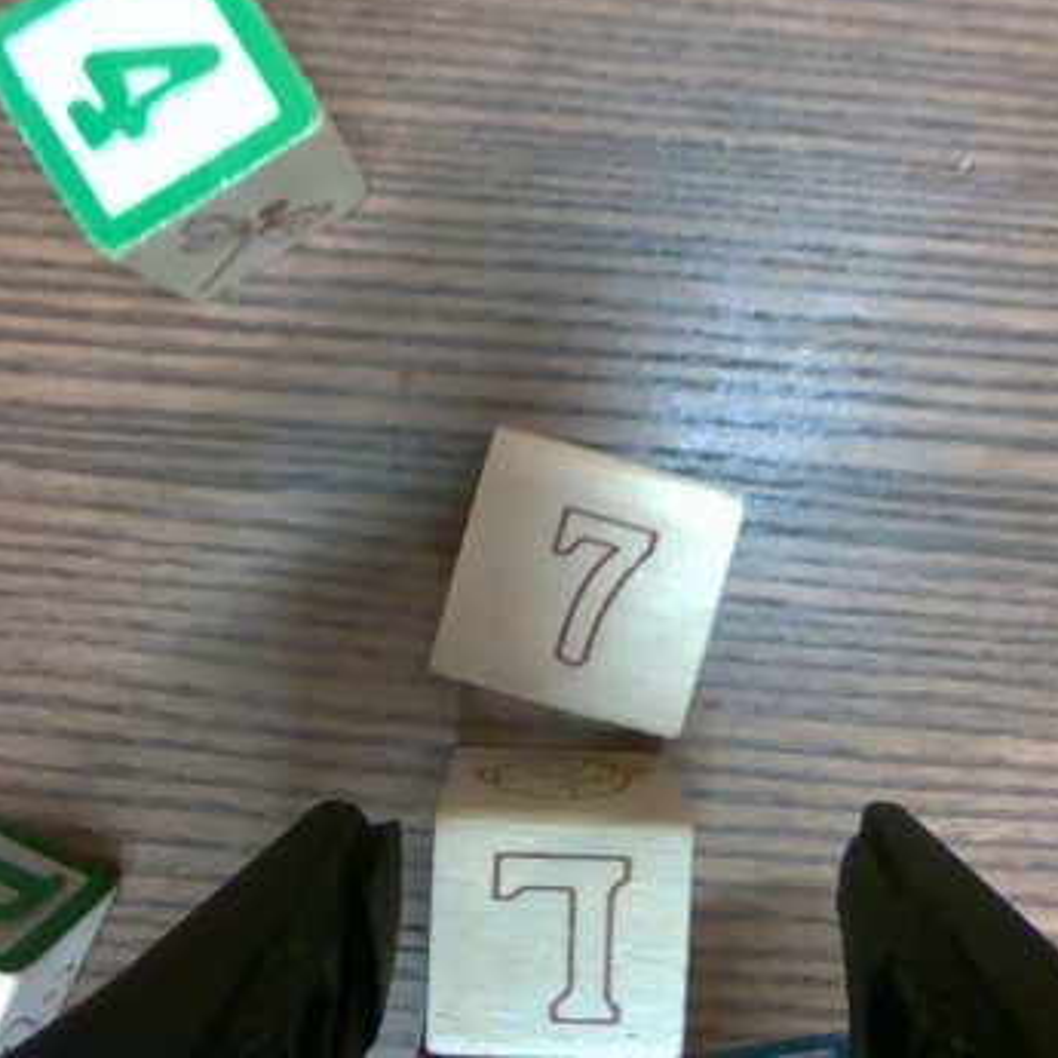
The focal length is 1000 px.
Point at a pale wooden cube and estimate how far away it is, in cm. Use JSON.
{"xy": [599, 541], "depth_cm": 11.4}
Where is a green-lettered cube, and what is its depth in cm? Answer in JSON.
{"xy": [142, 75], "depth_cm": 11.1}
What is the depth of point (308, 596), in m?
0.144
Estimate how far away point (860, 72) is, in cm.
14.5
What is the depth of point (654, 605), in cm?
11.4
